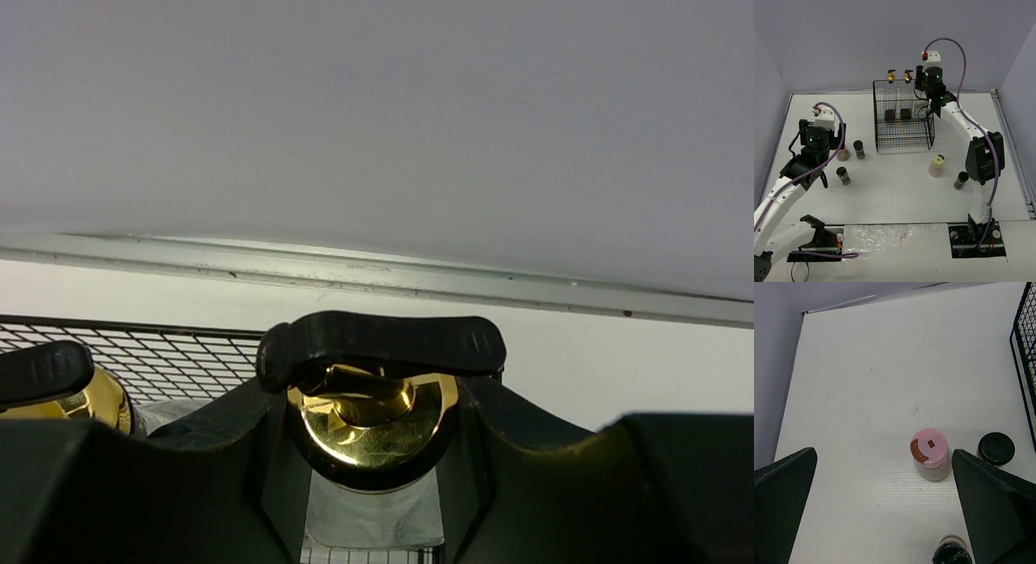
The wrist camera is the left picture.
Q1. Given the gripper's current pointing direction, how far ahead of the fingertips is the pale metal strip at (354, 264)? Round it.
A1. Approx. 23 centimetres

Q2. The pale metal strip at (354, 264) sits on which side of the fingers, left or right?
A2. Left

